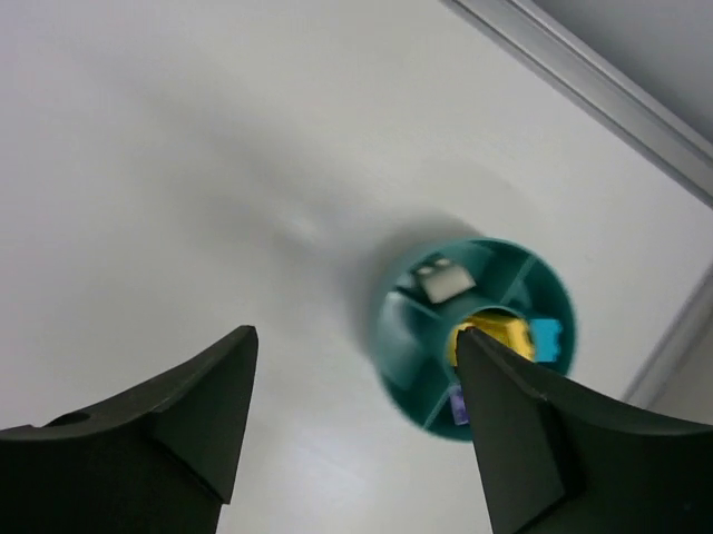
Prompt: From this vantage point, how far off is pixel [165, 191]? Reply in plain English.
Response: The range from the camera to pixel [165, 191] is 37.3cm.

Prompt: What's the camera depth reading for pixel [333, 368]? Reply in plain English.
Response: Looking through the camera, pixel [333, 368] is about 40.1cm away.

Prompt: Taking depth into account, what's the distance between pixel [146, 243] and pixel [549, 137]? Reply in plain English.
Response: Pixel [549, 137] lies at a distance from pixel [146, 243] of about 37.0cm.

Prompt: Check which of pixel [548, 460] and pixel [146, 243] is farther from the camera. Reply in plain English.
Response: When pixel [548, 460] and pixel [146, 243] are compared by camera distance, the farther is pixel [146, 243].

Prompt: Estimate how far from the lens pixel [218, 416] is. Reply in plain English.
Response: From where the picture was taken, pixel [218, 416] is about 10.7cm away.

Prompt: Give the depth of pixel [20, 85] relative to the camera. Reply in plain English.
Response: Pixel [20, 85] lies at roughly 35.6cm from the camera.

